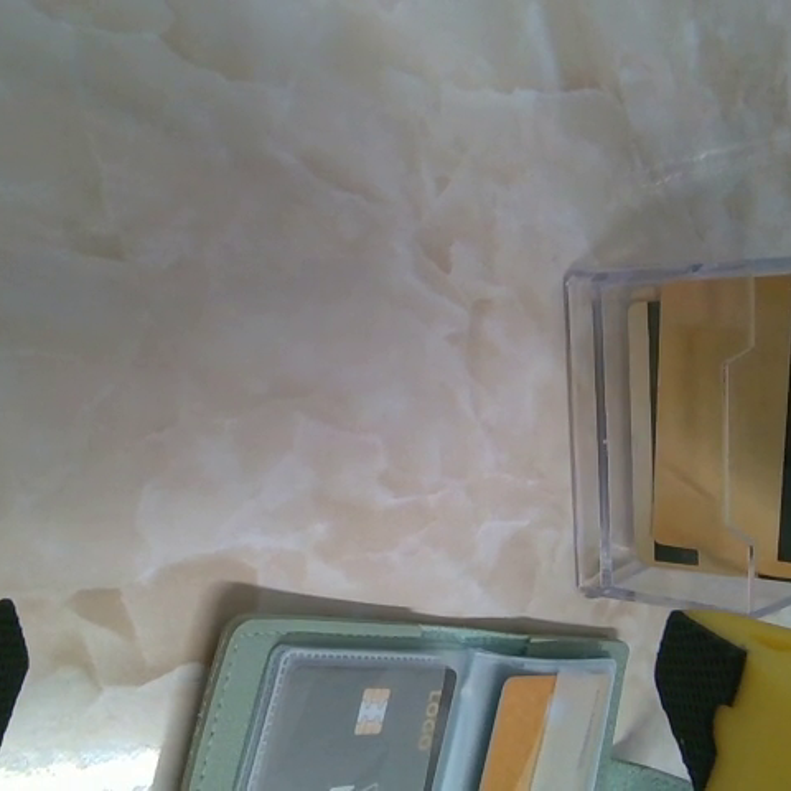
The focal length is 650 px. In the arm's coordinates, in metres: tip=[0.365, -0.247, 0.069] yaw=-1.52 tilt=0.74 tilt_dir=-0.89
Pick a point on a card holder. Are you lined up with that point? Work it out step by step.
Card holder: at (233, 711)
Where the gripper would land if it went straight down: (189, 553)
Offset right in the image ≈ 0.006 m
Offset up in the image ≈ -0.033 m
Image right, in the arm's axes = (cos(yaw), sin(yaw)) = (cos(-1.52), sin(-1.52)) = (0.051, -0.999)
Image up, in the arm's axes = (-sin(yaw), cos(yaw)) = (0.999, 0.051)
Move = offset right × image right + offset up × image up = 0.006 × (0.051, -0.999) + (-0.033) × (0.999, 0.051) = (-0.033, -0.008) m
Goal = tip + move = (0.365, -0.247) + (-0.033, -0.008) = (0.332, -0.255) m
Distance to move = √((-0.033)² + (-0.008)²) = 0.034 m
Lined up (within 0.02 m)? 0.034 ≥ 0.02, so no
